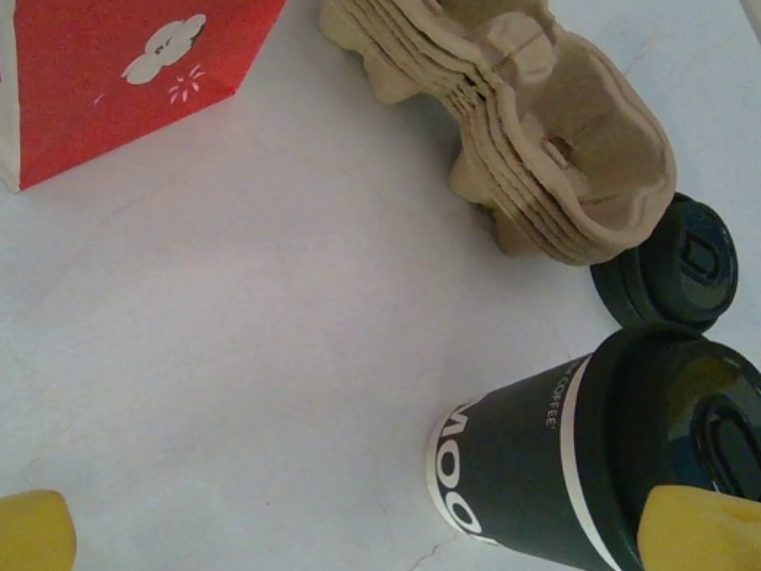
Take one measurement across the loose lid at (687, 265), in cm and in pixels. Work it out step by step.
Real size ≈ 8.8 cm
Opposite edges: (619, 324), (728, 231)
Size in the image = √((728 − 619)² + (324 − 231)²) = 143 px
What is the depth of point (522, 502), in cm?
19.2
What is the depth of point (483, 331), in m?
0.298
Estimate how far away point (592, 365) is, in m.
0.180
